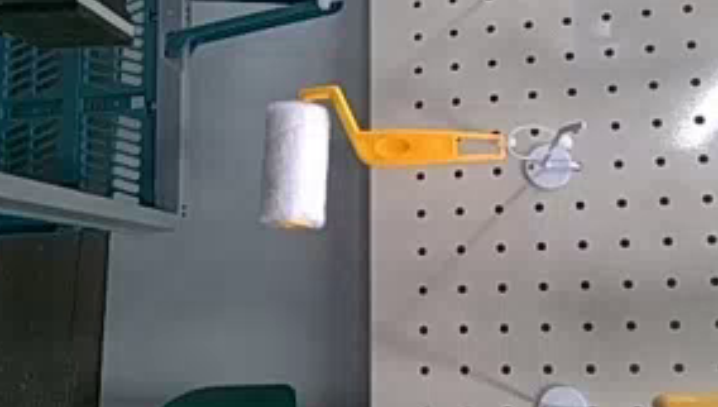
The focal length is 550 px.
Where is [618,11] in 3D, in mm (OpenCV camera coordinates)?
(196, -146, 410)

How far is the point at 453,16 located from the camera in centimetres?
44.2

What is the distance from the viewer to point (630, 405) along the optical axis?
347 millimetres

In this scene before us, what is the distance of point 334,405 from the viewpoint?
0.432m

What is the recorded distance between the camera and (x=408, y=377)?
38.6 centimetres

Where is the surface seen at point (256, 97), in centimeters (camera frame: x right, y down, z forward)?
(-9.1, -9.5, 51.0)

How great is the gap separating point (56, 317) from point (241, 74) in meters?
0.262

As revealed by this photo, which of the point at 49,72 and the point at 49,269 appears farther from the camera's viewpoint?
the point at 49,269

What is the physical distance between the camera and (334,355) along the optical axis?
1.446 ft

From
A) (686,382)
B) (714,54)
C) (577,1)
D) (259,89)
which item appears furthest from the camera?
(259,89)

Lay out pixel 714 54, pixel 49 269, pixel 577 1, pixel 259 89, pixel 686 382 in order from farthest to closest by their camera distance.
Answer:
pixel 259 89 → pixel 49 269 → pixel 577 1 → pixel 714 54 → pixel 686 382

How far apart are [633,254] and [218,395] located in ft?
0.954

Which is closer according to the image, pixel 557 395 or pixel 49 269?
pixel 557 395

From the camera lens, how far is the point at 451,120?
16.66 inches

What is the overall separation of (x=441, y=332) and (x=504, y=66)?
8.21 inches

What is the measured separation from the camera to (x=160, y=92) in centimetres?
38.0

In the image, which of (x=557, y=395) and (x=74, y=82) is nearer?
(x=557, y=395)

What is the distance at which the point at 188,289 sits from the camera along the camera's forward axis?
0.488 m

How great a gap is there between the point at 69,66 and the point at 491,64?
0.308 metres

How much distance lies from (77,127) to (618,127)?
0.381 metres

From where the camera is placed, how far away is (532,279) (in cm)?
38.1

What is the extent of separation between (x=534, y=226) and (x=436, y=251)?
0.243ft

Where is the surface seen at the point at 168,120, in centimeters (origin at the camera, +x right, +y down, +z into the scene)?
(-12.4, -5.4, 37.4)
